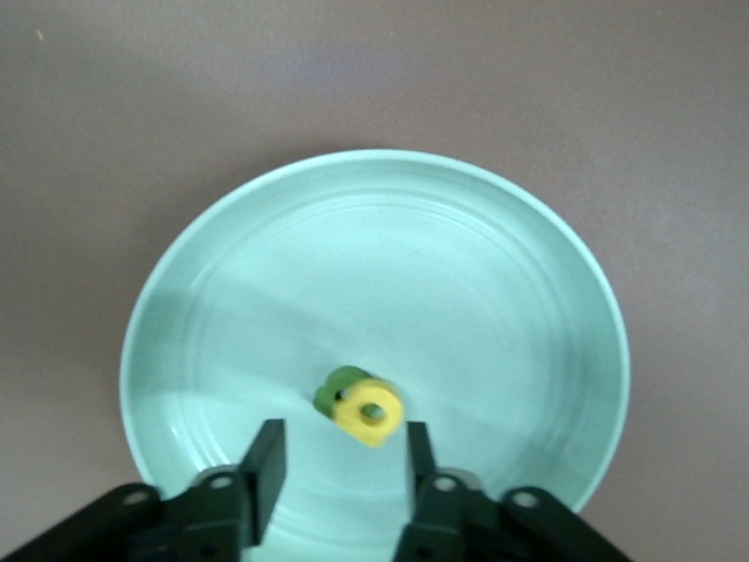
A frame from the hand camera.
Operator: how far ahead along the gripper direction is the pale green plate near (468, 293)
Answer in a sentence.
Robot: Looking down the gripper's axis, the fingertips are behind the pale green plate near (468, 293) by 3.0 centimeters.
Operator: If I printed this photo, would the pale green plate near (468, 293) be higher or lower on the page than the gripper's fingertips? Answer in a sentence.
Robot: The pale green plate near (468, 293) is higher in the photo.
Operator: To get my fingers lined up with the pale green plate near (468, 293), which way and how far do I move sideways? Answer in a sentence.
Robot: I need to move sideways to line up with the pale green plate near (468, 293), and the move is 4.9 centimeters to the right.
